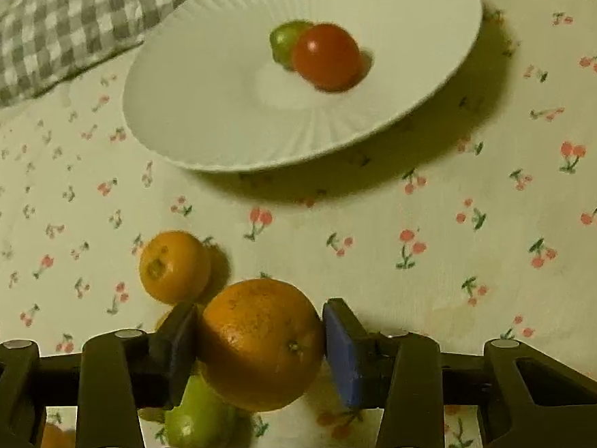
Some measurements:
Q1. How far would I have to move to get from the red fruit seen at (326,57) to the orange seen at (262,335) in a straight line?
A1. 18.7cm

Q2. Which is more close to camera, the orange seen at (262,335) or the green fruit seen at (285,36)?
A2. the orange

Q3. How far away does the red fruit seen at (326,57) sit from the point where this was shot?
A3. 26.9cm

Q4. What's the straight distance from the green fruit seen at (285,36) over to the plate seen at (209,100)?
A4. 5.9cm

